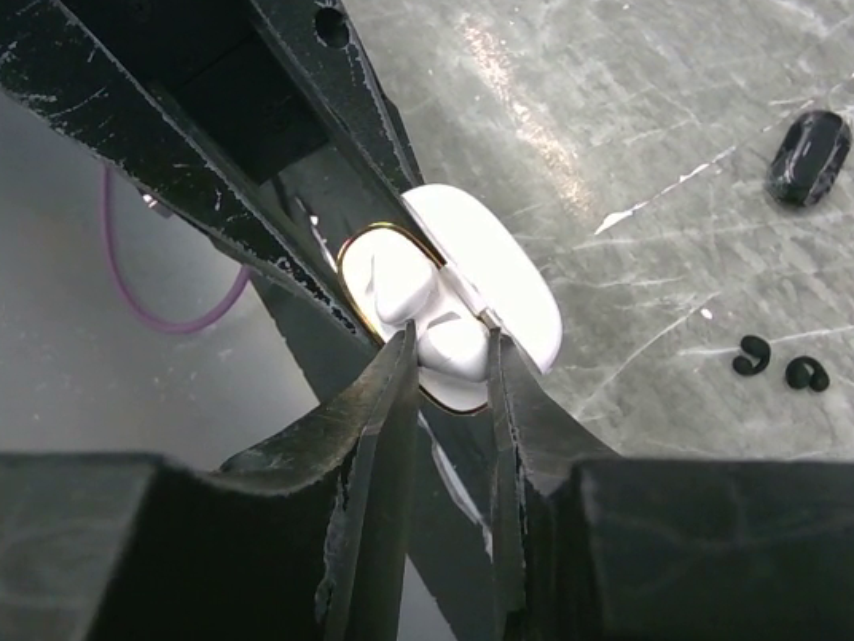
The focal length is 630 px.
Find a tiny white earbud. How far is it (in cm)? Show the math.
Location: (454, 345)
Endpoints: (451, 376), (454, 320)
Span in pixels = √((454 − 451)² + (376 − 320)²) = 56 px
True span ≈ 1.3 cm
Depth = focal length × true span ÷ span in pixels = 630 × 1.3 ÷ 56 = 14.6 cm
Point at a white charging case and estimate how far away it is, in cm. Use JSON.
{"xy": [489, 284], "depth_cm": 14.3}
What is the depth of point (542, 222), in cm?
43.0
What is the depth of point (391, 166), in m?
0.155
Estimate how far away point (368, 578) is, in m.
0.072
